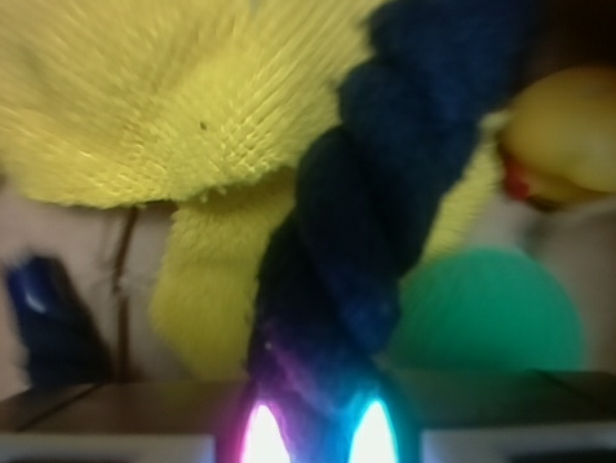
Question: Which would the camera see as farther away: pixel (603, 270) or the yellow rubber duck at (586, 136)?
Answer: Pixel (603, 270)

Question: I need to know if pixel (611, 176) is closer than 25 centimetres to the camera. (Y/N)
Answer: Y

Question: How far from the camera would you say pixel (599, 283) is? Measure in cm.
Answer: 12.5 centimetres

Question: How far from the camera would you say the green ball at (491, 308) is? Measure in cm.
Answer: 9.7 centimetres

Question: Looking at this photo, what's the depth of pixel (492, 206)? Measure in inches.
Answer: 4.8 inches

